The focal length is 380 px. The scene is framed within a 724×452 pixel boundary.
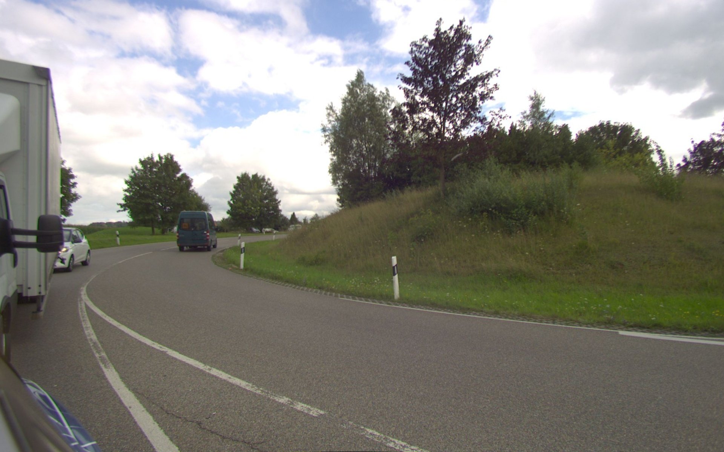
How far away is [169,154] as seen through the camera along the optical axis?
172ft

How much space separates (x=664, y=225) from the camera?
12359mm

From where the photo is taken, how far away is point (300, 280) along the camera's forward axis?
12619 millimetres

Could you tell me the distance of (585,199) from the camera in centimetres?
1502

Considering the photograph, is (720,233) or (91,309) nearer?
(91,309)

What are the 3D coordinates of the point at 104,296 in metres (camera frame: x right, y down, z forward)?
(-5.65, 1.57, 8.43)

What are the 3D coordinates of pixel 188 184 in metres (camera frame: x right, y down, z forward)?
(-22.87, -5.31, 51.17)

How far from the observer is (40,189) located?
489 cm

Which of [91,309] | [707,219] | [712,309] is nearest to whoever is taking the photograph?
[91,309]

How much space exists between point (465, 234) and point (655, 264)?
5.68m

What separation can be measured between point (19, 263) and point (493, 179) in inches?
669

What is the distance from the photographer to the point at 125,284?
10371 mm

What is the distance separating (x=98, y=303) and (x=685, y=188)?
1993 cm

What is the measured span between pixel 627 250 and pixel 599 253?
0.81 metres

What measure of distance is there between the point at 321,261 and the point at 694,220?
13.6m

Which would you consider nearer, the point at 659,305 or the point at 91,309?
the point at 91,309

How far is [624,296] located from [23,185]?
12052mm

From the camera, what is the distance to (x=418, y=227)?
50.0ft

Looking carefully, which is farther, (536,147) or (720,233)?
(536,147)

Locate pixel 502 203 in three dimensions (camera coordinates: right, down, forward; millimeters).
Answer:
(5669, -791, 14640)

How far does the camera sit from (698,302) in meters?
8.41

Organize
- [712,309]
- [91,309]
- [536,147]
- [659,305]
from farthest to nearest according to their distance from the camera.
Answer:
[536,147] > [659,305] > [712,309] > [91,309]

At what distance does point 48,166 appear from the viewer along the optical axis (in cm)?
502
